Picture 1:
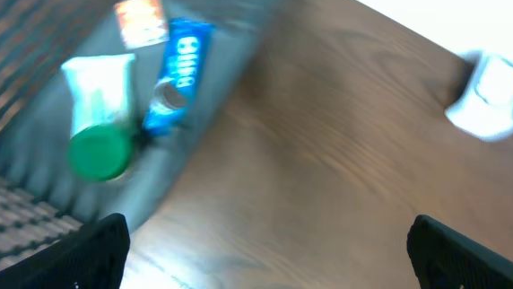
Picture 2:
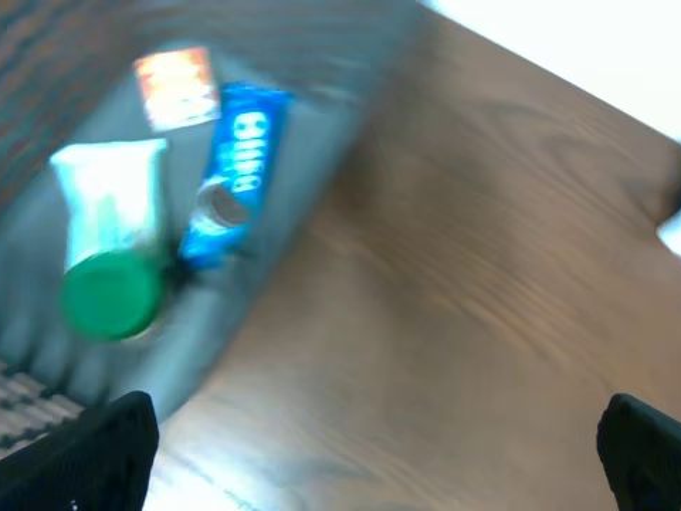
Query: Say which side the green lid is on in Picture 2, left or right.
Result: Left
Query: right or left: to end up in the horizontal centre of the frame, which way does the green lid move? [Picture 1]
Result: Right
